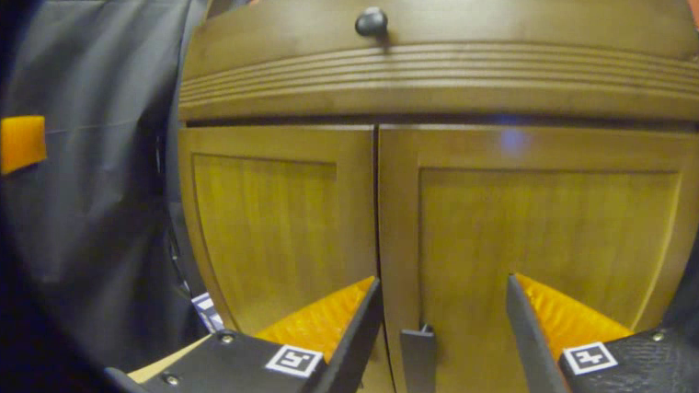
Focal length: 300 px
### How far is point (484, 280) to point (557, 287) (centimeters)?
Around 5.9 cm

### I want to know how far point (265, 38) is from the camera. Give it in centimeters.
Around 21.2 cm

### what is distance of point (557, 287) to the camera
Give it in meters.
Around 0.173 m

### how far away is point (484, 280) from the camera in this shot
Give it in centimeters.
Around 19.5 cm

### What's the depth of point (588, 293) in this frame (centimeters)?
Around 16.3 cm

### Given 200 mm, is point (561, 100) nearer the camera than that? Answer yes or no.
Yes

